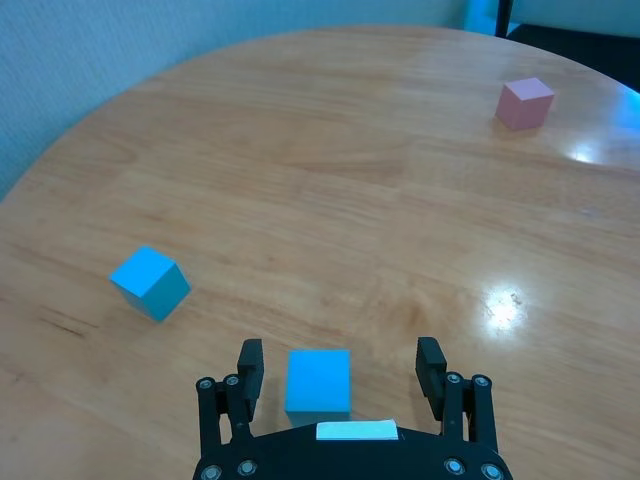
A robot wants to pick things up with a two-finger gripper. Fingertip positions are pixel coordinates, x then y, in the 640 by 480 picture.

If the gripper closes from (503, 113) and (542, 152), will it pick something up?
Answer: No

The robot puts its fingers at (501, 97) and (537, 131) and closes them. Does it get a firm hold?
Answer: Yes

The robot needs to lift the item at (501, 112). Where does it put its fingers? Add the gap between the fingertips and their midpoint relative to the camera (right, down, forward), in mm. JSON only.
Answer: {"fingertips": [[490, 95], [538, 136]], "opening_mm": 73, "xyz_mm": [177, -116, 349]}

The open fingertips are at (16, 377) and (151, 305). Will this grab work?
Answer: No

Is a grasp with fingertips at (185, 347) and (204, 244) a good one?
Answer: No

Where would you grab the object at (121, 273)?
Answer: [[94, 319], [213, 259]]

